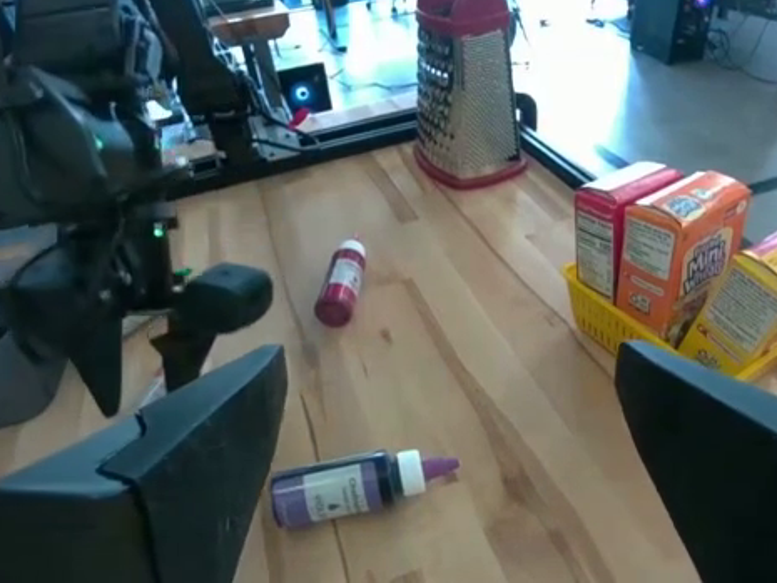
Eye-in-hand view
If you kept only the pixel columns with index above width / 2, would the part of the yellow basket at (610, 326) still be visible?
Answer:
yes
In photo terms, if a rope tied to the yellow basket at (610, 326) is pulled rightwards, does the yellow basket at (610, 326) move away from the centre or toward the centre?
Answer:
away from the centre
